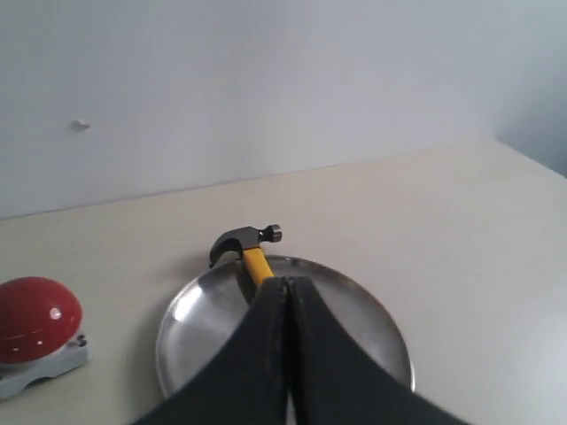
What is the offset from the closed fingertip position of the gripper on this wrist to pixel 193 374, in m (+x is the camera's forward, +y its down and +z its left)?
(0.306, 0.145, 0.087)

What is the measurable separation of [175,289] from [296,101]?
34.8 centimetres

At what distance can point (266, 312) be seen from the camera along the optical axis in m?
0.094

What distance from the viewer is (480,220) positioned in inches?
28.53

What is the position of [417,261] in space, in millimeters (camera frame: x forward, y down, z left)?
(615, 97, -191)

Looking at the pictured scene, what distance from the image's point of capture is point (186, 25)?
0.545 meters

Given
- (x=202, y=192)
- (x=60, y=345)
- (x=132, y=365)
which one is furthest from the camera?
(x=202, y=192)

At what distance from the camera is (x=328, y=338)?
0.084 metres

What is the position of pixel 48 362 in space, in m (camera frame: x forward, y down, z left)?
(0.392, 0.151, 0.208)

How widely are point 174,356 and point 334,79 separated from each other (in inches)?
18.75

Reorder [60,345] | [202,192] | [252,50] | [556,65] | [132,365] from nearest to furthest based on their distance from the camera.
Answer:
1. [60,345]
2. [132,365]
3. [252,50]
4. [202,192]
5. [556,65]

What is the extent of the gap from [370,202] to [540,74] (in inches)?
21.59

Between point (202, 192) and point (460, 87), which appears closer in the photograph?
point (202, 192)

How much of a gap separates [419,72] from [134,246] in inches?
22.18

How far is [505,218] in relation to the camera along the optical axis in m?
0.740

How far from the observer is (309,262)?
1.856ft

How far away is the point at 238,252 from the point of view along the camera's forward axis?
0.551 m

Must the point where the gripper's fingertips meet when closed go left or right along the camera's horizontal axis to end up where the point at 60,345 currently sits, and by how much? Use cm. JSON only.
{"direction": "left", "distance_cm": 19.8}

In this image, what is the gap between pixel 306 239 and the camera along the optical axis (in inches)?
24.64

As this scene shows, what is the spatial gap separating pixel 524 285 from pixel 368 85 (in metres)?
0.387

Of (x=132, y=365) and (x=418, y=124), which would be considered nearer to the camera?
(x=132, y=365)

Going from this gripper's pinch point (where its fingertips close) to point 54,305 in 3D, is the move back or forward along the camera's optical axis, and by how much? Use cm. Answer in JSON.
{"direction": "forward", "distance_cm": 28.1}

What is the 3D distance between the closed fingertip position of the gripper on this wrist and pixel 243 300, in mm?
405

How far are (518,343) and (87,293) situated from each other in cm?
50.0

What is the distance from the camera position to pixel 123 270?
532 millimetres

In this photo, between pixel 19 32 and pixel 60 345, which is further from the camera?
pixel 19 32

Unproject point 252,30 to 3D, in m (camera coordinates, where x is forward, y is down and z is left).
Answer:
(0.591, -0.219, 0.041)
